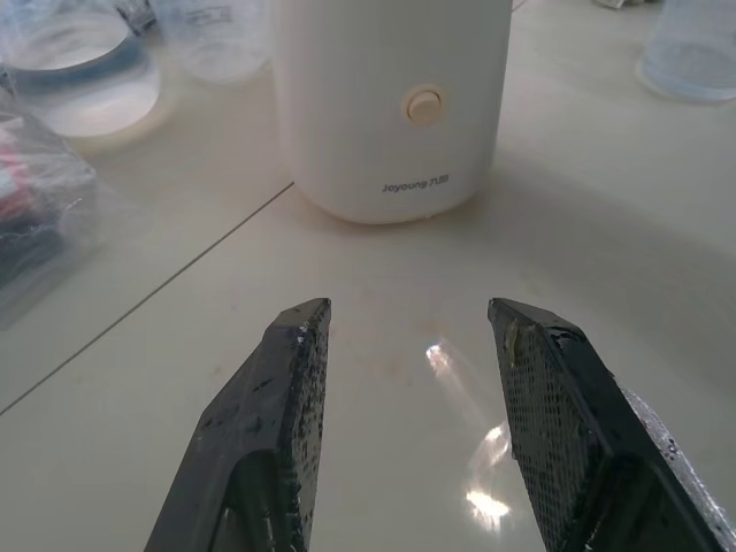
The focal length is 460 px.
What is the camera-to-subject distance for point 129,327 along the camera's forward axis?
24.3 centimetres

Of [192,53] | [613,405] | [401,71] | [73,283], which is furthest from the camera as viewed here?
[192,53]

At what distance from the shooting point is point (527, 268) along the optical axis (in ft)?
0.857

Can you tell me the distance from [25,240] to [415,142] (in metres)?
0.220

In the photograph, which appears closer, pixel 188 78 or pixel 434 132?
pixel 434 132

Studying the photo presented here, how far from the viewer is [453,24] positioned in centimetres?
19.3

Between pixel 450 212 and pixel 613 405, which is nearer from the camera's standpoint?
pixel 613 405

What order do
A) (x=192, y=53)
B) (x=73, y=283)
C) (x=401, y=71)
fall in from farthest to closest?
(x=192, y=53)
(x=73, y=283)
(x=401, y=71)

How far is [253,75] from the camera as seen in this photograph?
38.8cm

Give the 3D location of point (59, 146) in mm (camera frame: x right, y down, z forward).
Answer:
(-192, -82, 281)

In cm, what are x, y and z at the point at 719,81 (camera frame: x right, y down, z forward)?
(29.1, -16.1, 36.4)

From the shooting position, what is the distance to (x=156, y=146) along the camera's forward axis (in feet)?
1.100

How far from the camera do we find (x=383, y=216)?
261 mm

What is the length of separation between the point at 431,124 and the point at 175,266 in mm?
167

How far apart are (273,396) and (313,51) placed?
0.188 meters

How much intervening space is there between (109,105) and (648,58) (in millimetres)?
447

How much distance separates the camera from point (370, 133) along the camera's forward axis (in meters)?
0.225

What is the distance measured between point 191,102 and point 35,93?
10.6 cm

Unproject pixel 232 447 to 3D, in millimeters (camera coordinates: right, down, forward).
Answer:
(-18, 23, 60)

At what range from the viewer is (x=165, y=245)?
0.277 metres

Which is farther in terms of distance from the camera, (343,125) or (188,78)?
(188,78)

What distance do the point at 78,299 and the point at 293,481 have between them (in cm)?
24.6

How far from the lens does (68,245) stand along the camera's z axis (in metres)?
0.270
